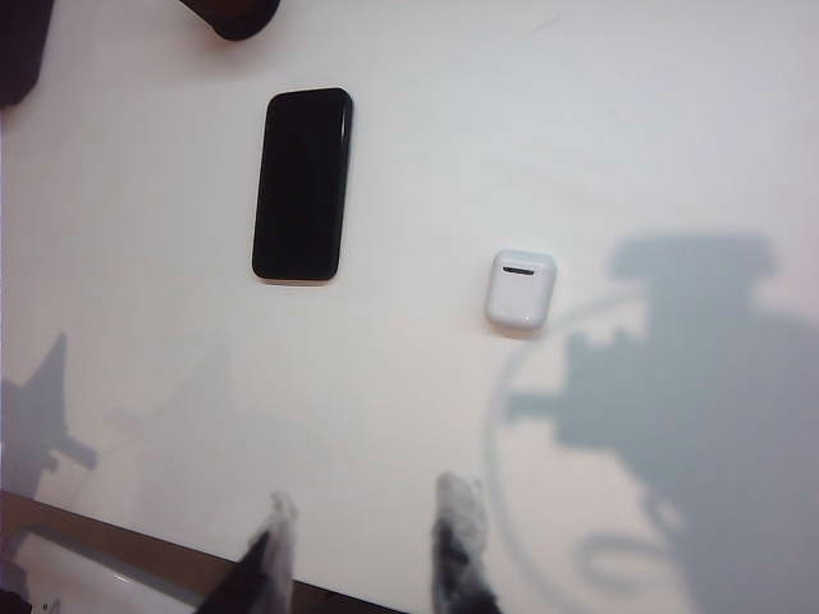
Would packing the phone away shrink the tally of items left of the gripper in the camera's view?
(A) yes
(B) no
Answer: A
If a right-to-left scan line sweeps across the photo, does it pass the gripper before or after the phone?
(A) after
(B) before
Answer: B
